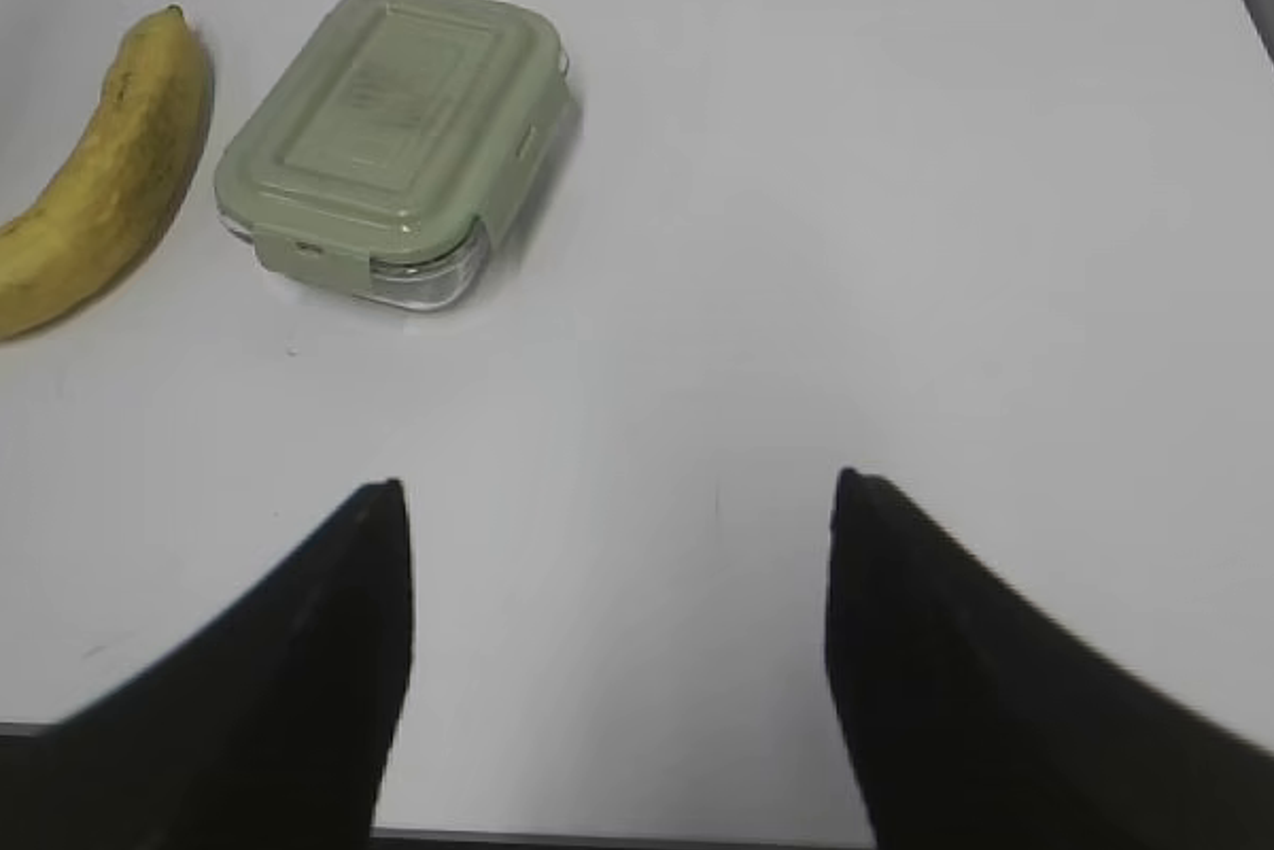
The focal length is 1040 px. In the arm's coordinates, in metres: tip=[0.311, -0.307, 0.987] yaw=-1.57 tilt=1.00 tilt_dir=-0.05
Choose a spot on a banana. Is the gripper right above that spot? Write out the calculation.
Banana: pixel (102, 213)
Spot straight below the gripper: (549, 837)
Gap right in the picture ~ -0.179 m
Gap up in the picture ~ 0.221 m
Picture right, in the arm's axes = (cos(yaw), sin(yaw)) = (cos(-1.57), sin(-1.57)) = (0.001, -1.000)
Picture up, in the arm's axes = (-sin(yaw), cos(yaw)) = (1.000, 0.001)
Move = gap right * picture right + gap up * picture up = -0.179 * (0.001, -1.000) + 0.221 * (1.000, 0.001) = (0.221, 0.179) m
Goal = tip + move = (0.311, -0.307) + (0.221, 0.179) = (0.532, -0.128) m
Distance to move = sqrt(0.221**2 + 0.179**2) = 0.284 m
Lined up (within 0.02 m)? 0.284 >= 0.02, so no
